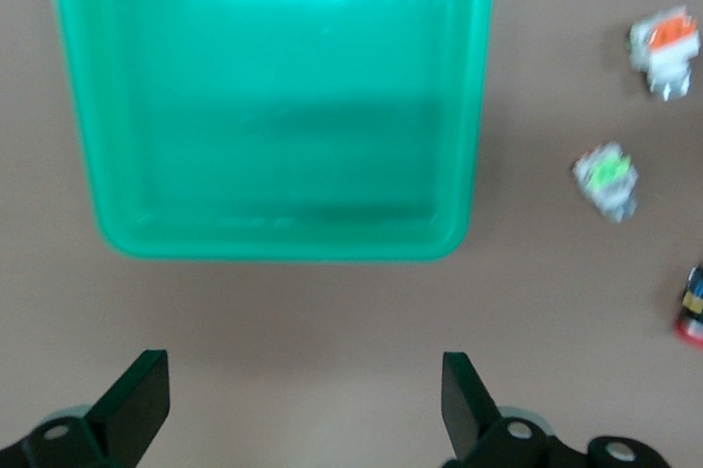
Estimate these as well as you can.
### Is 68 cm of forward travel enough to carry the fingertips beyond the point where they line up with the green tray at (273, 242)? Reply YES or NO.
YES

### Tell me if the green tray at (273, 242) is on the right or left side of the gripper as shown in the photo.
left

### In relation to the green-faced, is the green tray at (273, 242) right or left in the image?
left

